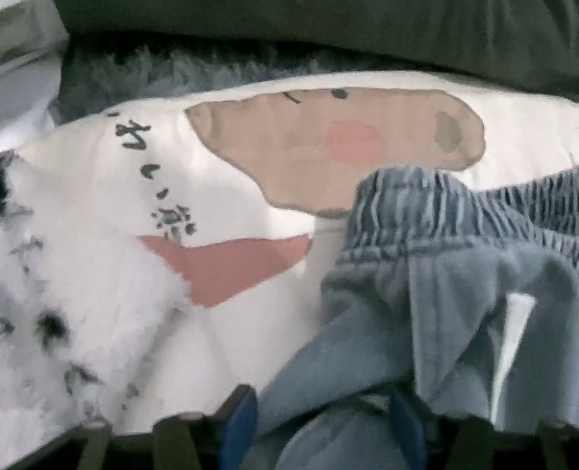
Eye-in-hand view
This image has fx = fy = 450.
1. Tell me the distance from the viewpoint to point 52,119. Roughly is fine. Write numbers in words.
two hundred thirty-two millimetres
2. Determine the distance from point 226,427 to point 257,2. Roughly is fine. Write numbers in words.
two hundred thirty-six millimetres
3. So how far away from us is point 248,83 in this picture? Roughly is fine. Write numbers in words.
two hundred eighty-two millimetres
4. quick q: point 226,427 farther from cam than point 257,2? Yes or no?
no
